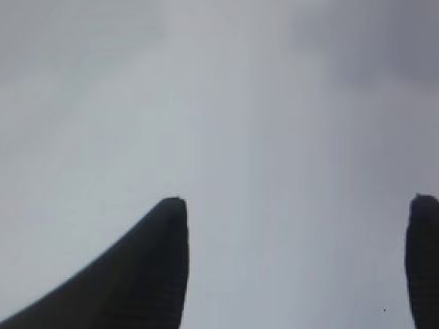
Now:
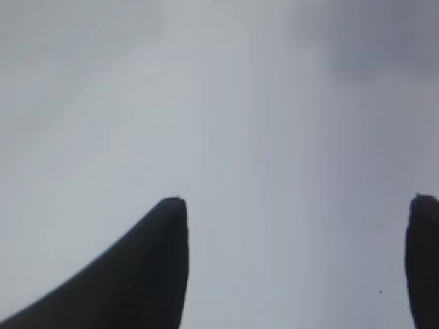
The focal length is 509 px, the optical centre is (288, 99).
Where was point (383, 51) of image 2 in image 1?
[382, 68]
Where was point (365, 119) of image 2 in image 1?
[363, 136]
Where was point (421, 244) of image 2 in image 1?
on the gripper
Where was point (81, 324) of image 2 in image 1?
on the gripper
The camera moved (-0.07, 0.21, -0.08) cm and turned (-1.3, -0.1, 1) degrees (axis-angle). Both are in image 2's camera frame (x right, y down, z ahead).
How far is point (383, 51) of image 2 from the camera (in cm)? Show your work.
In image 1: (382, 68)
Lens distortion: small
Without the rotation = (382, 68) rotated by (1.3, 0.1, -1) degrees = (382, 55)
Parallax in y = 55 - 51 = 4 px, too small to triangulate
Depth by eye ≈ 27.3 cm
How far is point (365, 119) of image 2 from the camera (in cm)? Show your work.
In image 1: (363, 136)
Lens distortion: small
Without the rotation = (363, 136) rotated by (1.3, 0.1, -1) degrees = (364, 123)
Parallax in y = 123 - 119 = 4 px, too small to triangulate
Depth by eye ≈ 27.5 cm
